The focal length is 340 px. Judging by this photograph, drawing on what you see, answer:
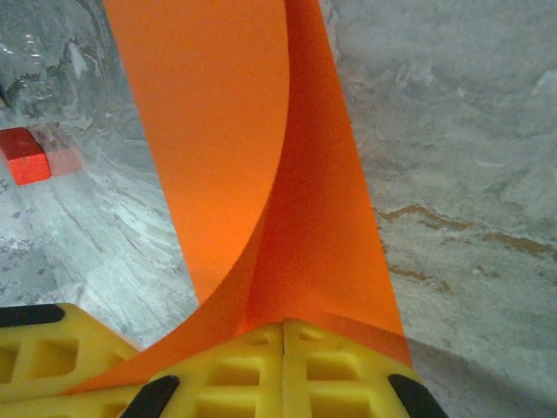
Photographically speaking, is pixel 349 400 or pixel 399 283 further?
pixel 399 283

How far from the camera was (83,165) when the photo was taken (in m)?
0.245

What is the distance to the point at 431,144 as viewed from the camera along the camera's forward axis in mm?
68

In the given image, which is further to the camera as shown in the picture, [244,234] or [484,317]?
[244,234]

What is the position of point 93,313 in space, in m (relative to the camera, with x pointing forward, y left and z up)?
(0.450, 0.248, -0.138)

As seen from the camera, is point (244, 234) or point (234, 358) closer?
point (234, 358)

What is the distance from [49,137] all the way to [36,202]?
246 millimetres

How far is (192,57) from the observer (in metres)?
0.109

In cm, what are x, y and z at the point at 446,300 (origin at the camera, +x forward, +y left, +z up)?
(7.7, -3.8, -2.1)

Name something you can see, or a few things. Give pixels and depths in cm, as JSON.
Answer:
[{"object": "small red block", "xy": [23, 155], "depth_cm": 31.5}, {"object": "paper", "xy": [260, 157], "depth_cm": 10.1}]

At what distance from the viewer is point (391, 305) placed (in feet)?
0.288

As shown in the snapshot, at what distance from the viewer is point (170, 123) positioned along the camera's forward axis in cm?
13.4

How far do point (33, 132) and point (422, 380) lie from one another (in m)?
0.388

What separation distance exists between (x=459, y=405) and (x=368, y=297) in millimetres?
34

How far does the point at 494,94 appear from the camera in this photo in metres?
0.058

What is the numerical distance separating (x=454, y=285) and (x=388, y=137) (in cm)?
3.6

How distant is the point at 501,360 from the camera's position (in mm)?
73

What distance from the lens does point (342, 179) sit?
8.3cm
